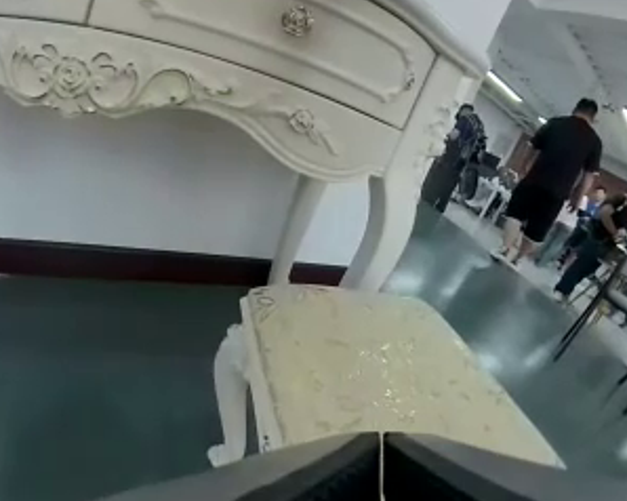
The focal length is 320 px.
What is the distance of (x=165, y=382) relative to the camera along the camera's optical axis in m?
0.658

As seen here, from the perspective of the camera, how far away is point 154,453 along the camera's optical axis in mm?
518

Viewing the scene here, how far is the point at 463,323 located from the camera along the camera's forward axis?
4.454 feet

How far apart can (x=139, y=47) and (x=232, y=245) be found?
698mm

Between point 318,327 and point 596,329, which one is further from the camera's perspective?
point 596,329

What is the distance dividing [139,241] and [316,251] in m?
0.547

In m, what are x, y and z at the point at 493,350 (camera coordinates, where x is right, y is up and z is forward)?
(0.795, -0.449, 1.219)

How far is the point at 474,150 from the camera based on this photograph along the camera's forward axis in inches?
141.26

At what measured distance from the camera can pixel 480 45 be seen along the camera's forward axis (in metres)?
0.839

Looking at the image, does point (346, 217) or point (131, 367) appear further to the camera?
point (346, 217)

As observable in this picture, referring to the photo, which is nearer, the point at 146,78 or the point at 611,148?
the point at 146,78

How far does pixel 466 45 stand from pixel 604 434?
1.556m

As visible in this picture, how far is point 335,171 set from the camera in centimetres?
41.6

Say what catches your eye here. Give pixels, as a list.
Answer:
- white carved dressing table (118, 9)

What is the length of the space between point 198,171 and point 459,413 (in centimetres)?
79.5

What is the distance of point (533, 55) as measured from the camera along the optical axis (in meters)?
3.491

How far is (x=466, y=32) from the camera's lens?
80.1 centimetres

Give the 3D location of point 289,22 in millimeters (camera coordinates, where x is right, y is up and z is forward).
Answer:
(-33, 235, 295)
